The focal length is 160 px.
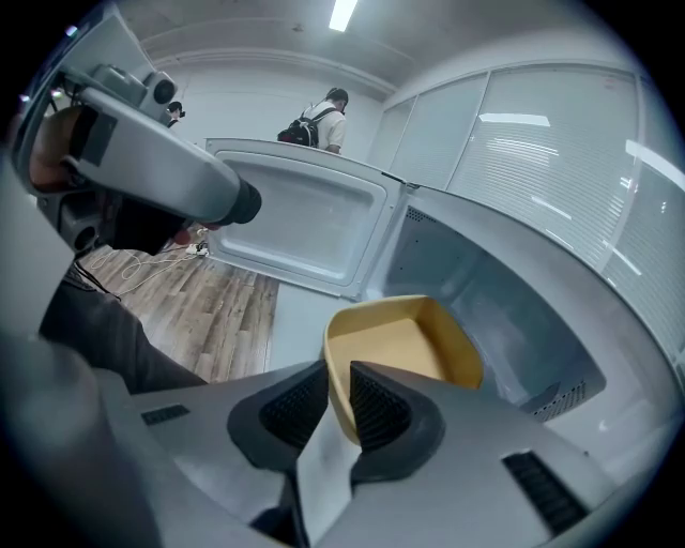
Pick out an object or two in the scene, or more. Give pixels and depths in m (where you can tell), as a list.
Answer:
- person [324,122]
- open door [310,225]: 0.264 m

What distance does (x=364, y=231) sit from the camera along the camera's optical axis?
25.7cm

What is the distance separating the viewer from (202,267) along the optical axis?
1201 mm

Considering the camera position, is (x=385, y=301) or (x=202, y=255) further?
(x=202, y=255)

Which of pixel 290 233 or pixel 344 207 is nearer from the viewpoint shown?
pixel 344 207

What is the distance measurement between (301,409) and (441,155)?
165.2 centimetres

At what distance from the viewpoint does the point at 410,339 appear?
163mm

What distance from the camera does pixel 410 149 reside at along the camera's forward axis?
54.04 inches

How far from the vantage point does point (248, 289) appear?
3.946ft

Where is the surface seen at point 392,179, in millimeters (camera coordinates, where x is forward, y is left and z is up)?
(207, -72, 146)

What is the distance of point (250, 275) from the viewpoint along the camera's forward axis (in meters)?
1.330

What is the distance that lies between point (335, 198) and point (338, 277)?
14.4 centimetres

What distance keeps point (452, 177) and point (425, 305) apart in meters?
1.292

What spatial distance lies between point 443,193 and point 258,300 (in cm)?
128.5

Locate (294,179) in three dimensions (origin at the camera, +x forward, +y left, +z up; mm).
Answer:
(219, 73, 154)

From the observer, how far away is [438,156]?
1.036 m

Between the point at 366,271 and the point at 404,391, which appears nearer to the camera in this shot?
the point at 404,391

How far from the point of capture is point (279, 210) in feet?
0.816
